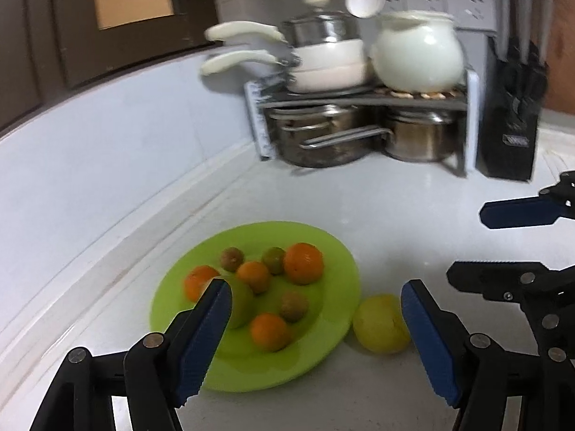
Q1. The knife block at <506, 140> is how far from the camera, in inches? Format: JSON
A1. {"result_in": 14.8}

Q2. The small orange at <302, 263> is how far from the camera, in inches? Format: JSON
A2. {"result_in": 10.7}

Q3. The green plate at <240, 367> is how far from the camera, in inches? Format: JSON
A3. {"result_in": 8.1}

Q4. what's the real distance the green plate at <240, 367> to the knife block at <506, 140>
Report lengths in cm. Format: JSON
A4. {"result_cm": 46.6}

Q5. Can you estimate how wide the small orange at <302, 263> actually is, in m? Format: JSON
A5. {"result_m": 0.039}

